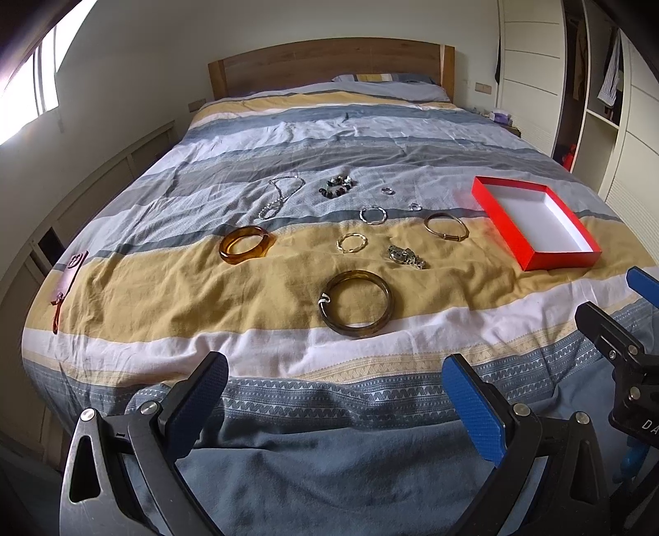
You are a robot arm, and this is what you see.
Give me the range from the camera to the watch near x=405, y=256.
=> 12.0 inches.
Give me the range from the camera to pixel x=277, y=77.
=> 54.4 inches.
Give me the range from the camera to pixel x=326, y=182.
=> 17.8 inches.
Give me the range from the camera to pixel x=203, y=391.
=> 3.1 inches.
